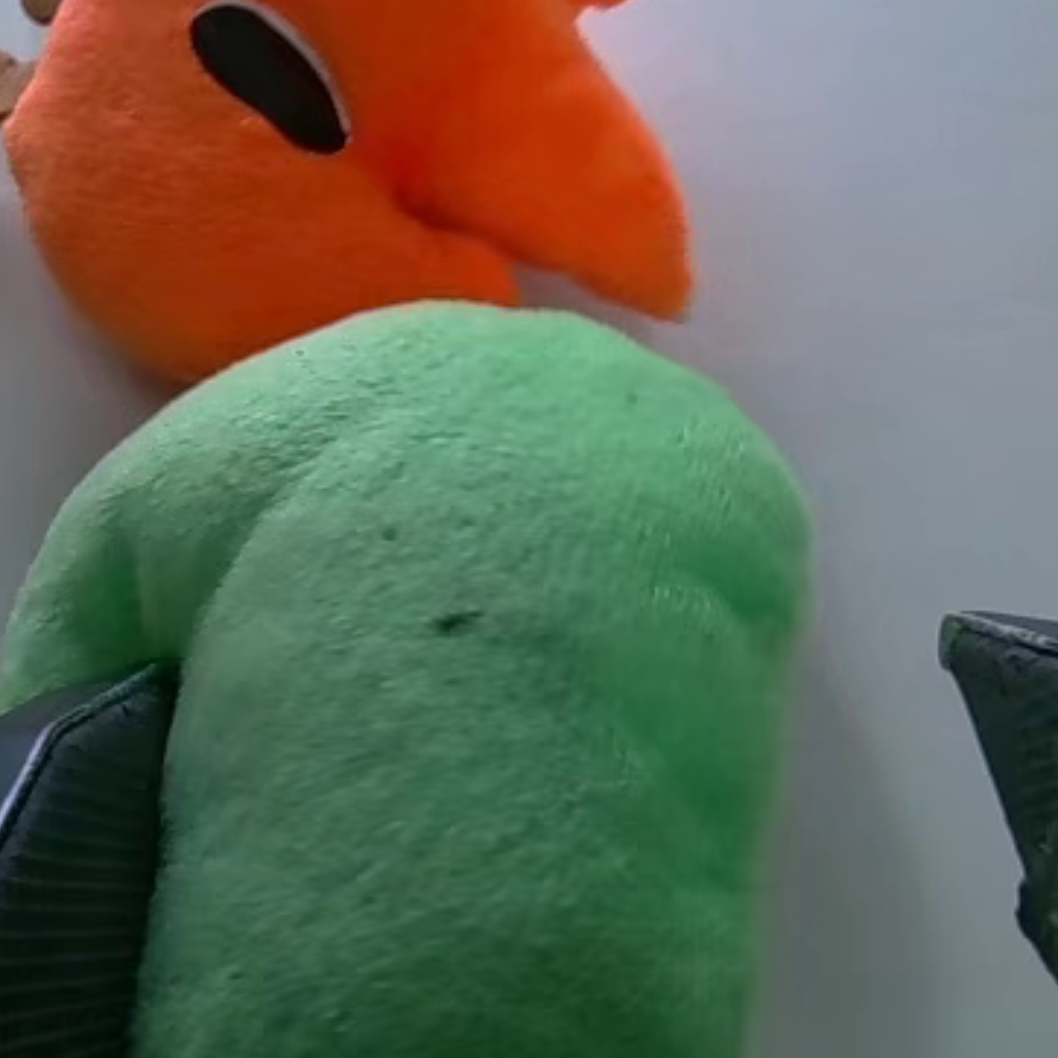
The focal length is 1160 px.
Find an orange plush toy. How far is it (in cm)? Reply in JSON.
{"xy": [311, 106], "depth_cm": 15.3}
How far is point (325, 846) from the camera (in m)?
0.085
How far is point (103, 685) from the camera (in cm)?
8.9
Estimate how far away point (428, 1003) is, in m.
0.078
